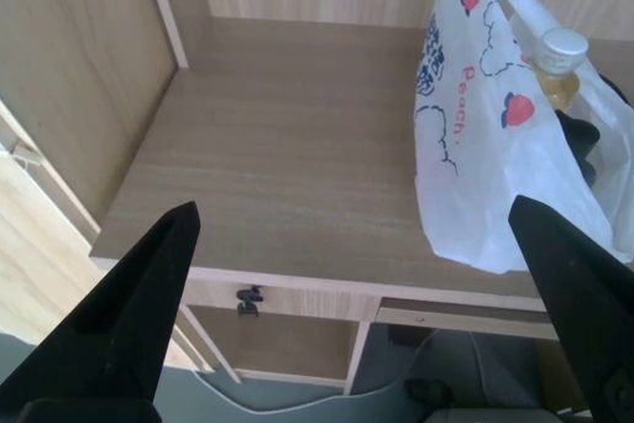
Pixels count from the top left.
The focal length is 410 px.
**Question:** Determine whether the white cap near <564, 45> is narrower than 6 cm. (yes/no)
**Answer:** yes

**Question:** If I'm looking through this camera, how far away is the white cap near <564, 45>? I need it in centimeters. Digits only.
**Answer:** 33.4

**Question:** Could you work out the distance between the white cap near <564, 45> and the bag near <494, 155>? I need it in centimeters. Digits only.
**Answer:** 10.7

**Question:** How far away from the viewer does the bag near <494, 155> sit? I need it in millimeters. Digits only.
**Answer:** 339

